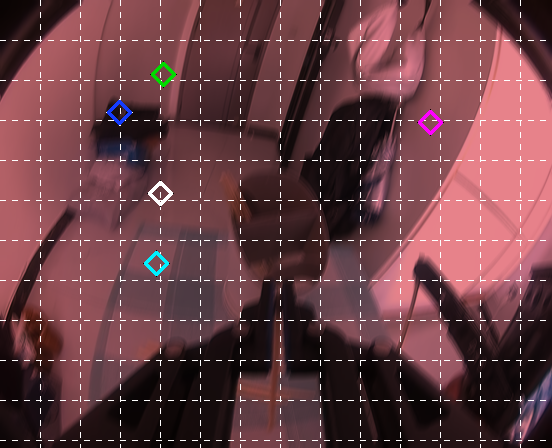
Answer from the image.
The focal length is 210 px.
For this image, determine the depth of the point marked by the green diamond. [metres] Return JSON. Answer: {"estimate_m": 1.402}
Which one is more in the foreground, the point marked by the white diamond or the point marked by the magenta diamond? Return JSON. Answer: {"estimate": "point marked by the magenta diamond"}
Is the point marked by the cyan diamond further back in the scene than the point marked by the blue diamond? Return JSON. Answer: {"estimate": false}
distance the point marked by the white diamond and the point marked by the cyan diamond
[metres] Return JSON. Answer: {"estimate_m": 0.964}
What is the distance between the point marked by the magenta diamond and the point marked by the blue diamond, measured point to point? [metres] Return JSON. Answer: {"estimate_m": 1.393}
